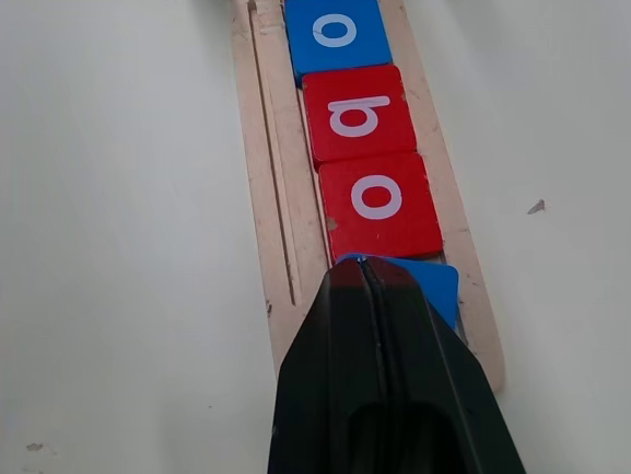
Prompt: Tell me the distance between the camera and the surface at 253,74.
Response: roughly 5.0 inches

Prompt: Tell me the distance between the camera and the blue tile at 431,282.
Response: roughly 3.7 inches

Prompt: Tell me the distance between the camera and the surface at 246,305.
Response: roughly 4.5 inches

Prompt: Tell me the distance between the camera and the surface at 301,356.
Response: roughly 2.7 inches

